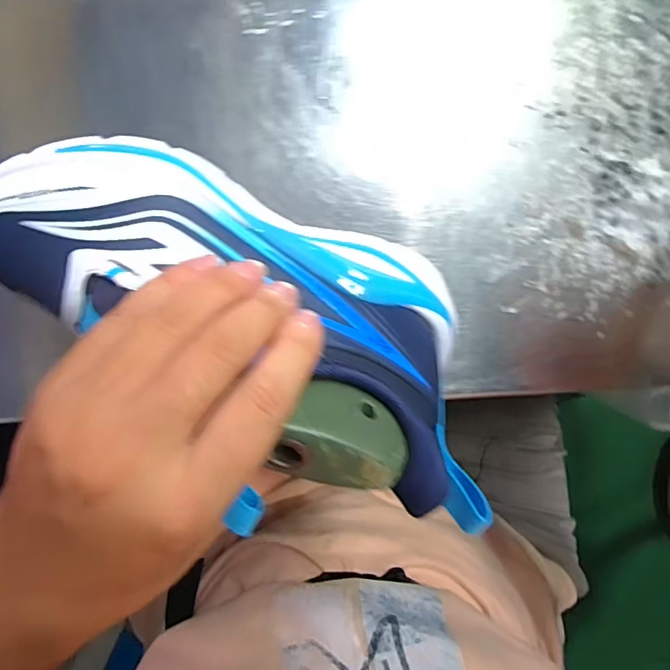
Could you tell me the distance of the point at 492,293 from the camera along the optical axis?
11.74 inches

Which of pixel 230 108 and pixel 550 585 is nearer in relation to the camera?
pixel 230 108

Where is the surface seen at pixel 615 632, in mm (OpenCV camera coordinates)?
(585, 622, 1135)

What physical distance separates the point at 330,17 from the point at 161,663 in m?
0.37

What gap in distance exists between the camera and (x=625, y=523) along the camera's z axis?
1109 mm

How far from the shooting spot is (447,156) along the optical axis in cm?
28.6

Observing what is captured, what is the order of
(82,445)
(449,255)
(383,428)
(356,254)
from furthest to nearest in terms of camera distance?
1. (449,255)
2. (356,254)
3. (383,428)
4. (82,445)

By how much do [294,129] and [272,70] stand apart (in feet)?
0.11

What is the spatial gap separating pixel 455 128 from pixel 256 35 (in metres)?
0.12

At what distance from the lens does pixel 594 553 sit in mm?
1151

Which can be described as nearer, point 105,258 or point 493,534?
point 105,258

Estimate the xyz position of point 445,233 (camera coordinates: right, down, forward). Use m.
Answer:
(0.062, -0.059, 0.291)

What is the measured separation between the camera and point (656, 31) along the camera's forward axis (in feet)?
0.91

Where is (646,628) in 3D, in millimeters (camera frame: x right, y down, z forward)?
(625, 590, 1096)

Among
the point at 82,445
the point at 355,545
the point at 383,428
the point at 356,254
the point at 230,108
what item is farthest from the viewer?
the point at 355,545

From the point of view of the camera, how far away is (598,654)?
115.2cm

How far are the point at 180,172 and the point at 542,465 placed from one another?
42.5cm

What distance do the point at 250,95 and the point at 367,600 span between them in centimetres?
29.2

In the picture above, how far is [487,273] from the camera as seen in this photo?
0.970 ft

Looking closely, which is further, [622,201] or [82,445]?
[622,201]

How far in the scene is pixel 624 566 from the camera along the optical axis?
3.679 feet

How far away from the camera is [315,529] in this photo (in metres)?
0.37

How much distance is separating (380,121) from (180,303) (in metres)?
0.17
